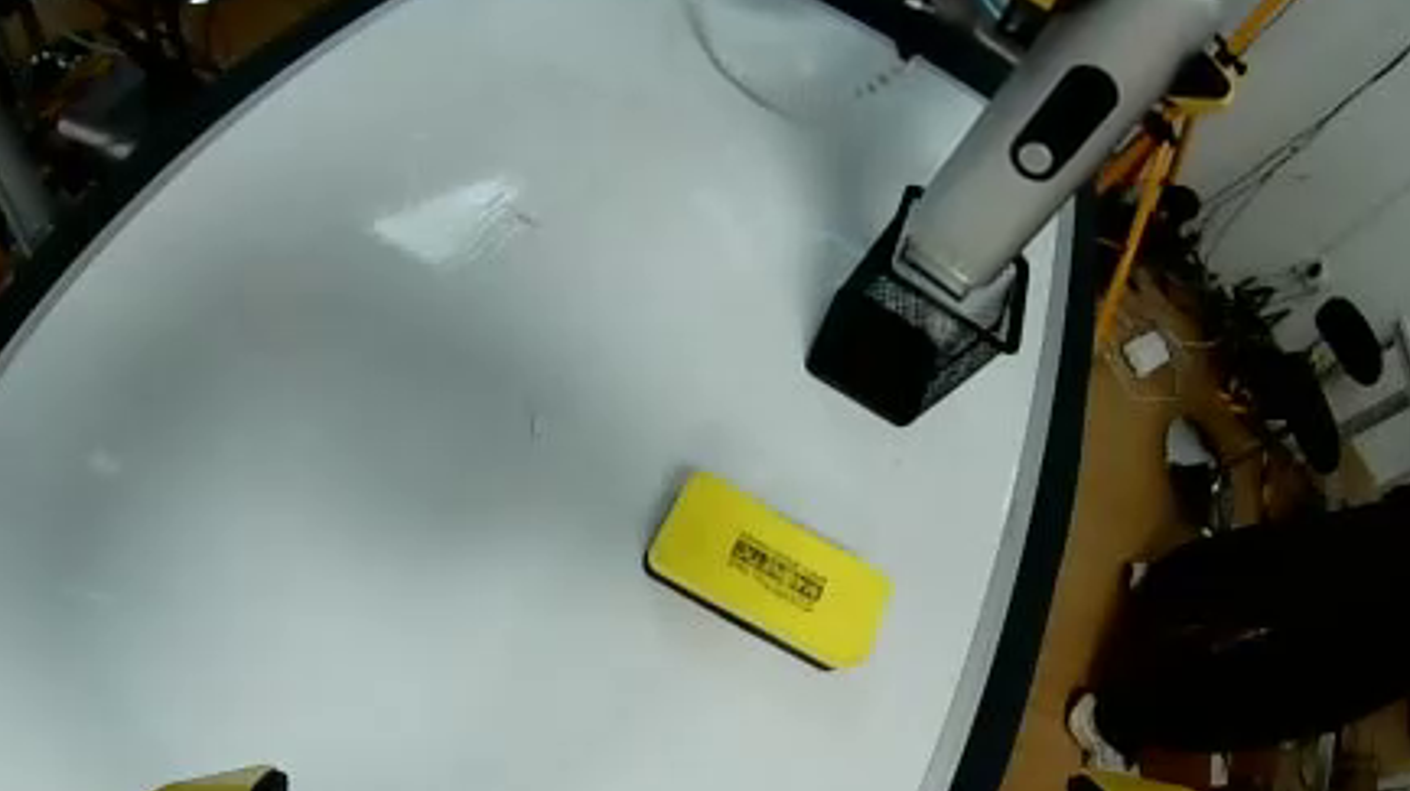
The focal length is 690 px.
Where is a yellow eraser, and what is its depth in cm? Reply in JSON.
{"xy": [744, 561], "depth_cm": 30.1}
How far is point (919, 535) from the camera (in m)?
0.356
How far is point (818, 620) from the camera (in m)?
0.299
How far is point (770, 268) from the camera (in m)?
0.394
